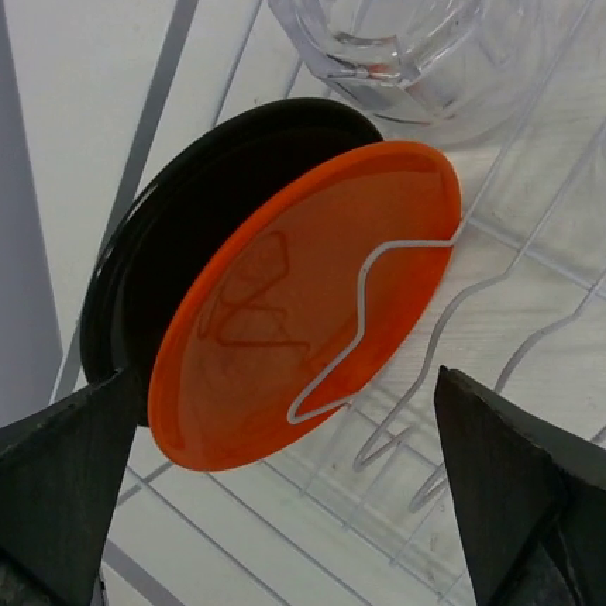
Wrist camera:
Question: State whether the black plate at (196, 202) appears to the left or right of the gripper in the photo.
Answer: Left.

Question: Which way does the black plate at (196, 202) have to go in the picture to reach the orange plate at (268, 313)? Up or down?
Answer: Down.

